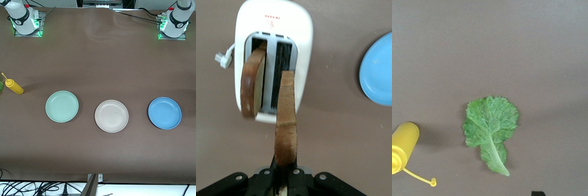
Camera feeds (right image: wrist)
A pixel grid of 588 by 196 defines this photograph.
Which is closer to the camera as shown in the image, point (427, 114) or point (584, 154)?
point (427, 114)

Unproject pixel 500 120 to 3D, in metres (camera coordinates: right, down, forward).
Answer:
(0.021, 0.047, 0.518)

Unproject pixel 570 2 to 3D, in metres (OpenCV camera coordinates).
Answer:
(0.156, -0.187, 0.502)

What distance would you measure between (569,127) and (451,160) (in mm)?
268

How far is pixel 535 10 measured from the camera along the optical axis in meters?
0.497

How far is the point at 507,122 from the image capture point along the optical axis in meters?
0.522

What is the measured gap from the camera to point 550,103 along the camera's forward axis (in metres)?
0.540

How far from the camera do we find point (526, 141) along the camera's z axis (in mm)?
552

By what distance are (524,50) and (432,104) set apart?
0.706 ft

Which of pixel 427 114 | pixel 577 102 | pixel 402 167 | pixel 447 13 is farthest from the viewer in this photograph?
pixel 577 102

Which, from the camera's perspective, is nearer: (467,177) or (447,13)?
(447,13)

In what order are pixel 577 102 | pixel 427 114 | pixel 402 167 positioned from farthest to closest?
pixel 577 102, pixel 427 114, pixel 402 167

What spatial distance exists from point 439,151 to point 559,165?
274 millimetres

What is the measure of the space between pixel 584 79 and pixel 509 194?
1.002ft

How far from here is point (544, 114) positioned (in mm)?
544

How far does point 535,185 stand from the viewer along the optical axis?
0.577 meters

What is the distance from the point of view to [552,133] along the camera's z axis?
555 mm

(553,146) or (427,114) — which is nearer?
(427,114)

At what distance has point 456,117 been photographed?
52.2 centimetres

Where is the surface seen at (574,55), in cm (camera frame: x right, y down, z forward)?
(17.2, -8.6, 52.5)

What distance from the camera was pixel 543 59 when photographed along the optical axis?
1.701ft

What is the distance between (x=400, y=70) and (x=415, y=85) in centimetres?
4.0

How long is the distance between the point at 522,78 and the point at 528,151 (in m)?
0.164
